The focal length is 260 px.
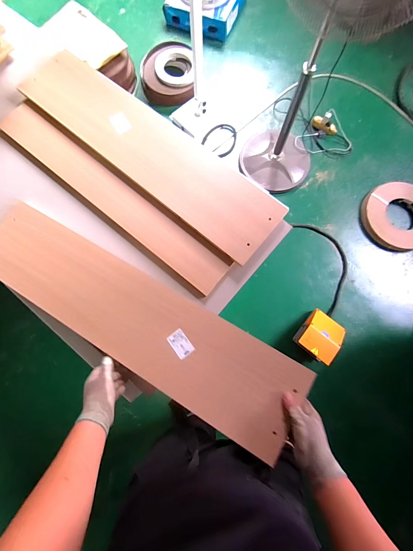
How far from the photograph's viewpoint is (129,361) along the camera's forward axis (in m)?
0.608

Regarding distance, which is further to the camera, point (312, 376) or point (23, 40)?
point (23, 40)

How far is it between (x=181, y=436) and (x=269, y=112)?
70.54 inches

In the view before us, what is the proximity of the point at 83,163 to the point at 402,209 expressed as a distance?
1.622 m

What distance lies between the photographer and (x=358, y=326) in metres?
1.409

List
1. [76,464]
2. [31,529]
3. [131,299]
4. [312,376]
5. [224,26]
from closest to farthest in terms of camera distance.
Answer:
[31,529]
[76,464]
[312,376]
[131,299]
[224,26]

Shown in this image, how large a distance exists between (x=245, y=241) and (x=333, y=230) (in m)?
1.003

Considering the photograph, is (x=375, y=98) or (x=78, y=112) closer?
(x=78, y=112)

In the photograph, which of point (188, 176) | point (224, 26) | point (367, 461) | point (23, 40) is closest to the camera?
point (188, 176)

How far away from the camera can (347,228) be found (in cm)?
146.2

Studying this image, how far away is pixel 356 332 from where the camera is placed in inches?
55.54

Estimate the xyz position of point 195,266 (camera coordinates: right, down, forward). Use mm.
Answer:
(-29, -23, 681)

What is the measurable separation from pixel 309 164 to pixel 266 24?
1.107m

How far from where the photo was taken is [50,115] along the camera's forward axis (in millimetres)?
797

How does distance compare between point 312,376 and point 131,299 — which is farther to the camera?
point 131,299

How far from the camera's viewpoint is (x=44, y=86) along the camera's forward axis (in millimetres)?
808

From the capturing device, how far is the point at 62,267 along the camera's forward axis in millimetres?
669

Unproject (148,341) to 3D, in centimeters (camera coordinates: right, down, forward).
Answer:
(-13.9, 15.9, 61.8)

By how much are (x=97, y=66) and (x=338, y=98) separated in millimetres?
1453

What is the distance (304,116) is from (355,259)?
0.950 m

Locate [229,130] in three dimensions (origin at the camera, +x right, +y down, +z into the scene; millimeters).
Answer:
(145, -906, 1606)

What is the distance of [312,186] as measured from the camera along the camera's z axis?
1.522m

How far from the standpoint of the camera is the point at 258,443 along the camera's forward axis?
0.545 m
